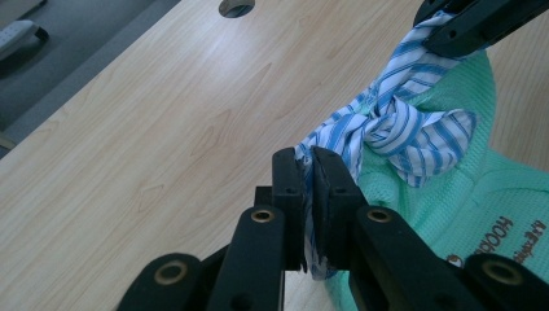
measured depth of point (456, 30):
9.4 cm
point (332, 62) observed depth:
29.4 cm
farther target (point (288, 201), point (158, 183)):
Point (158, 183)
